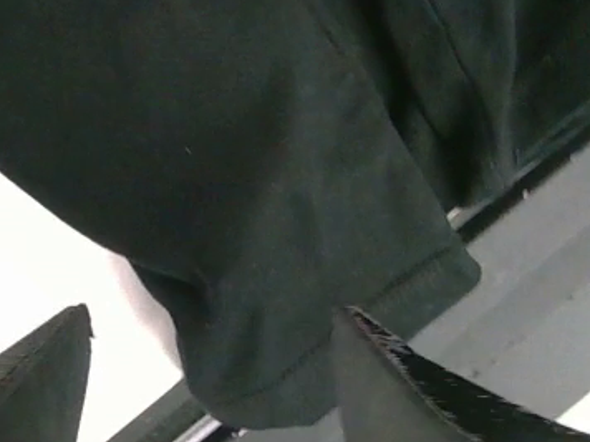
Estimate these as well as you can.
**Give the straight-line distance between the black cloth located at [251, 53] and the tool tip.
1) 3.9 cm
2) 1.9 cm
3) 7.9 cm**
3) 7.9 cm

